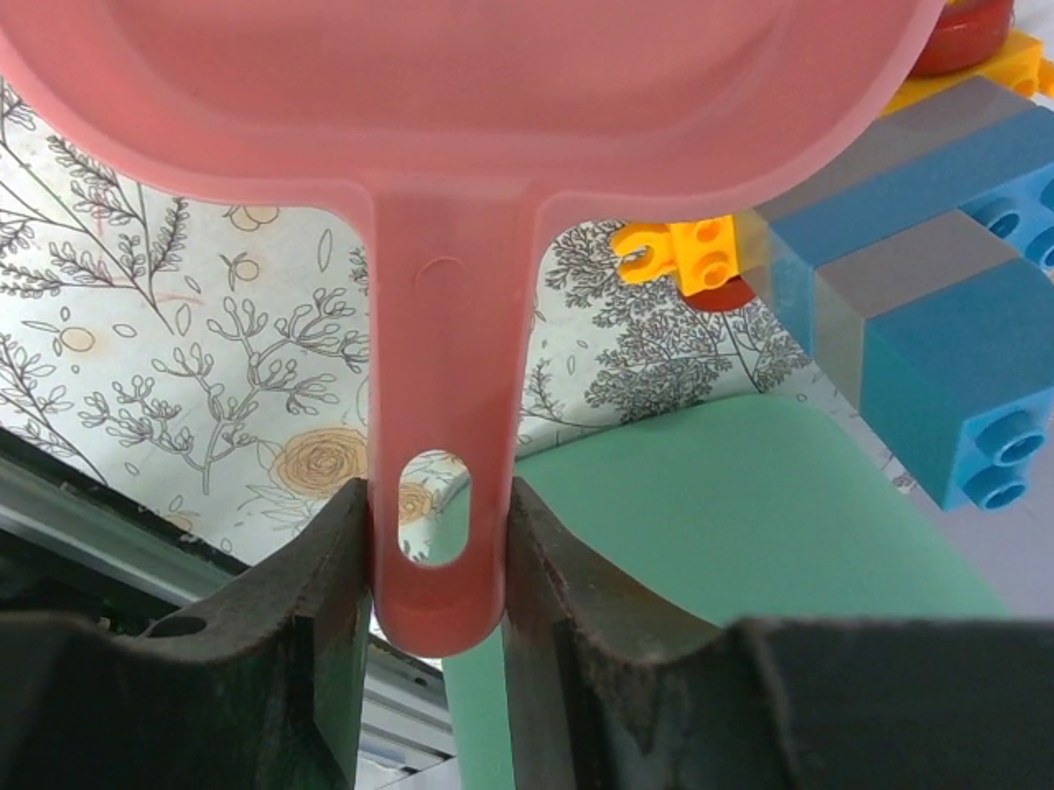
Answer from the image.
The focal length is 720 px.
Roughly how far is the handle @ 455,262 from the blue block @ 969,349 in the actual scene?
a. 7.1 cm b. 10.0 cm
b
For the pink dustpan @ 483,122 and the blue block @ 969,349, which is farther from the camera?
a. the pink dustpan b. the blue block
b
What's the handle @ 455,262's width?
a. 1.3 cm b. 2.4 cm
b
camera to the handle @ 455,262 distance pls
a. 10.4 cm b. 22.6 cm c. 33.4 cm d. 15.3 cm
a
